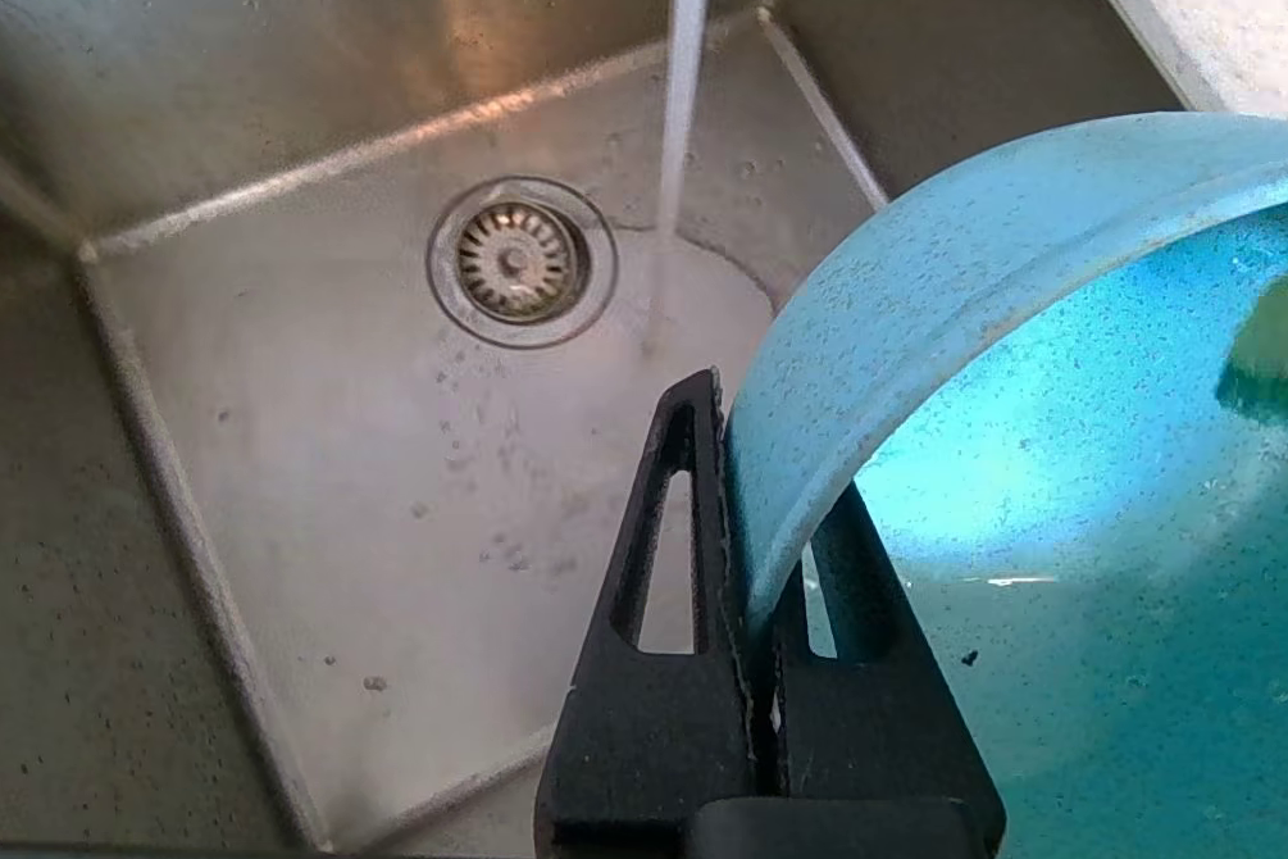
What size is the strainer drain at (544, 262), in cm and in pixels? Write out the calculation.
Real size: about 11.6 cm
Edges: (428, 262), (614, 262)
Apparent size = 614 - 428 = 186 px
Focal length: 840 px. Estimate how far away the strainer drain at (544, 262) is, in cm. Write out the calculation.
Distance = focal length * real size / apparent size = 840 * 11.6 / 186 = 52.4 cm
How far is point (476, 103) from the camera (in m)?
0.538
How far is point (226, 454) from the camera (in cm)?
47.5
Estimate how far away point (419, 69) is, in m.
0.493
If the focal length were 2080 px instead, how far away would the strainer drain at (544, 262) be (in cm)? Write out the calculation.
Distance = focal length * real size / apparent size = 2080 * 11.6 / 186 = 129.7 cm
